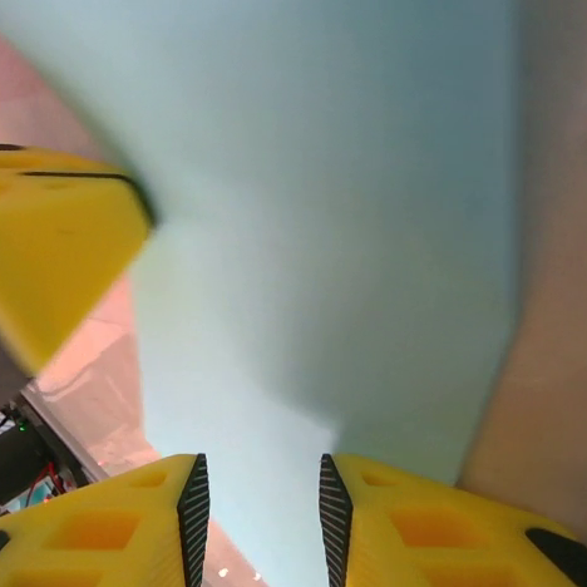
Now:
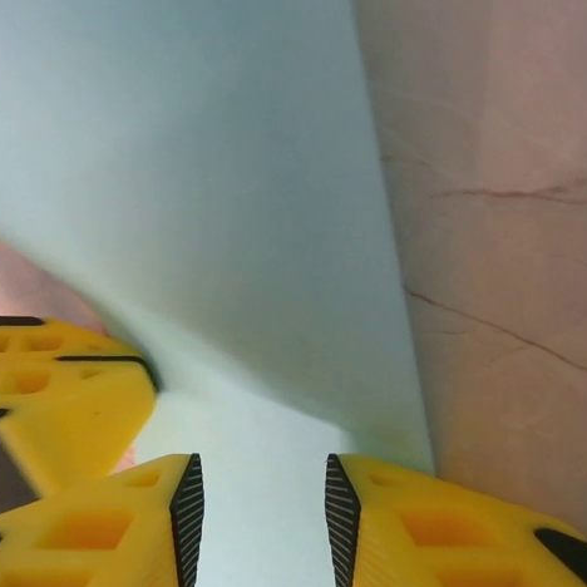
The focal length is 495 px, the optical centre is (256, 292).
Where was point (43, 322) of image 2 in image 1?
[23, 148]
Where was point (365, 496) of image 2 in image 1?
on the gripper
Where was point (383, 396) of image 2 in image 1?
[461, 149]
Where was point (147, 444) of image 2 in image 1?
[159, 305]
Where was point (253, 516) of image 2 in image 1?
[277, 379]
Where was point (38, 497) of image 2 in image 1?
[2, 333]
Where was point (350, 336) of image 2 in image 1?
[411, 47]
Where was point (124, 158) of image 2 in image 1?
out of view
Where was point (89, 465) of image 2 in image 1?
[69, 303]
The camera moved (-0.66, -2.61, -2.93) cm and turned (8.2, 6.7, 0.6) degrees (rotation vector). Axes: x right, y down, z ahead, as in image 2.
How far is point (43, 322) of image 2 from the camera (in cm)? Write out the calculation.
Same point in image 1: (23, 148)
Lens distortion: small
Corrected for the turn = (23, 148) rotated by (-8.2, -6.7, -0.6) degrees = (-45, 218)
Shift in y = 218 - 322 = -104 px
Pixels from centre = 218 - 292 = -74 px
Depth = (focal length · move down - pixels from centre · move ahead) / shift = (495 · (-2.61) - (-74) · (-2.93)) / (-104) = (-1291.95 - 216.82) / (-104) = -1508.77 / (-104) = 14.5 cm
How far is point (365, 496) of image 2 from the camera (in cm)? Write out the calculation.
Same point in image 1: it moves with the camera, so can't triangulate
Depth ≈ 7.0 cm
